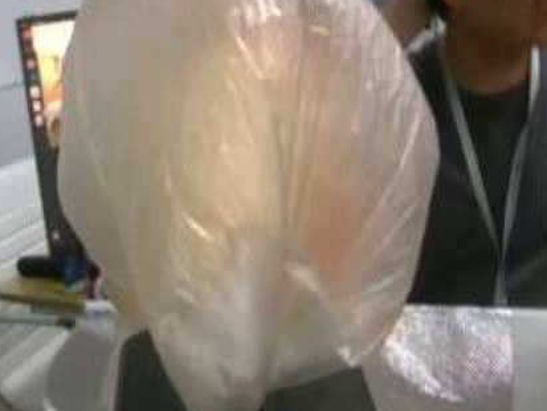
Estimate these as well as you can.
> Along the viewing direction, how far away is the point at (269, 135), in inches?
Roughly 4.1 inches.
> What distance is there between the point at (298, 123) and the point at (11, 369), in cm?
Roughly 182.5 centimetres.
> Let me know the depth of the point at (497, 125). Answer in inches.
It's 36.8 inches away.
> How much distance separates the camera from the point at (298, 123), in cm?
Approximately 10.6 centimetres.
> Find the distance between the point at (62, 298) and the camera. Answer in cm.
139.3 centimetres, roughly.
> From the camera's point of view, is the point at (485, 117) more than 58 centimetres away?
Yes
